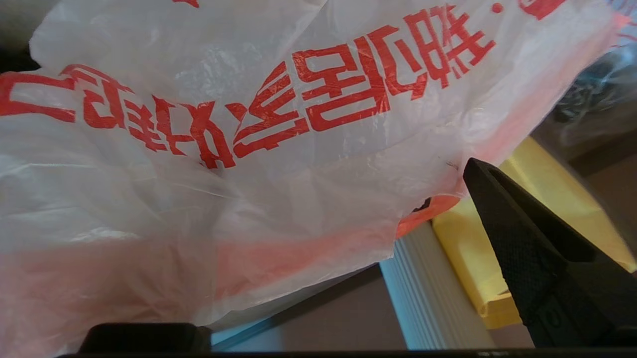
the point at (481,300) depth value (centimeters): 54.3
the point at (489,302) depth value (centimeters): 53.3
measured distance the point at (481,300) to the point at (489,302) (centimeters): 1.3
